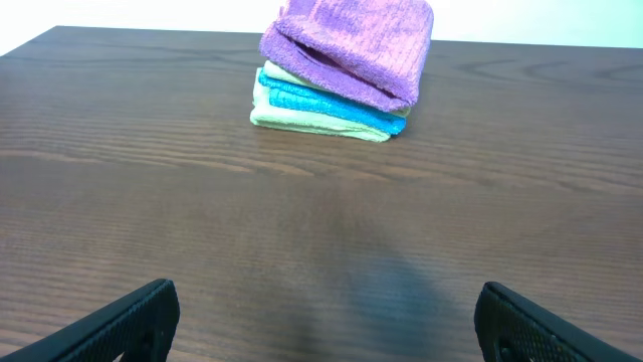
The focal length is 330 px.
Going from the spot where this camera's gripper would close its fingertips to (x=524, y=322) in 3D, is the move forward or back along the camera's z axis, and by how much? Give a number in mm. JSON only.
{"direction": "back", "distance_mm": 24}

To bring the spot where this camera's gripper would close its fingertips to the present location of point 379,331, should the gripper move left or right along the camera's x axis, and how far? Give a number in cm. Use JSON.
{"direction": "right", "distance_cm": 3.8}

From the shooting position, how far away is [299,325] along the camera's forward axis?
221 mm

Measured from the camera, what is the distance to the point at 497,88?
0.443m

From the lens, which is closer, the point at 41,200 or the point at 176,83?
the point at 41,200

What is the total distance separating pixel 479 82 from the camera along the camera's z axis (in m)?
0.454

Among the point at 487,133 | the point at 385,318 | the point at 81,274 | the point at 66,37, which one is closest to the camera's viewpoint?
the point at 385,318

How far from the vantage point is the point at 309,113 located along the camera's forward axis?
1.133 ft

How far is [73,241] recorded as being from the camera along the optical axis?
0.267 meters

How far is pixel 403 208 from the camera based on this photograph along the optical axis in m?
0.293

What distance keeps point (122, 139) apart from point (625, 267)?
487 millimetres

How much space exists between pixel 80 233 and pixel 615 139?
550 millimetres

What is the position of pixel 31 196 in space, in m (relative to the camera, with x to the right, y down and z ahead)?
(-0.274, 0.014, 0.302)

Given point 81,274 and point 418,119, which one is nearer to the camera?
point 81,274

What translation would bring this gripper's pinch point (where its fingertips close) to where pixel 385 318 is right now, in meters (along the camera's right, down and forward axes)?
(0.043, 0.060, 0.129)

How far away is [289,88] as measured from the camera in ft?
1.097

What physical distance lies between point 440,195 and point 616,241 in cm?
14.4

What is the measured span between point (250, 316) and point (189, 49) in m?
0.460

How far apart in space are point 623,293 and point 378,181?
0.665 feet

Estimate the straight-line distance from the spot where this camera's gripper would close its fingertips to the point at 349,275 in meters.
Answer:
0.158

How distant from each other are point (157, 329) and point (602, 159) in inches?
16.88

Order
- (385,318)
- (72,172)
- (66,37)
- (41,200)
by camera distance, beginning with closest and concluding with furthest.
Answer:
(385,318) < (41,200) < (72,172) < (66,37)

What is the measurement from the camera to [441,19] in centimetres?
54.8

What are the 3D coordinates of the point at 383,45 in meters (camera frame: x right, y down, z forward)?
(0.056, -0.128, 0.306)

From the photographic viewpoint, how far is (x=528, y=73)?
0.474 metres

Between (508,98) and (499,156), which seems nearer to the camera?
(499,156)

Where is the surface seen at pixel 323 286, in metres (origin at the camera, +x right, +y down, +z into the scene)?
(-0.001, 0.077, 0.241)
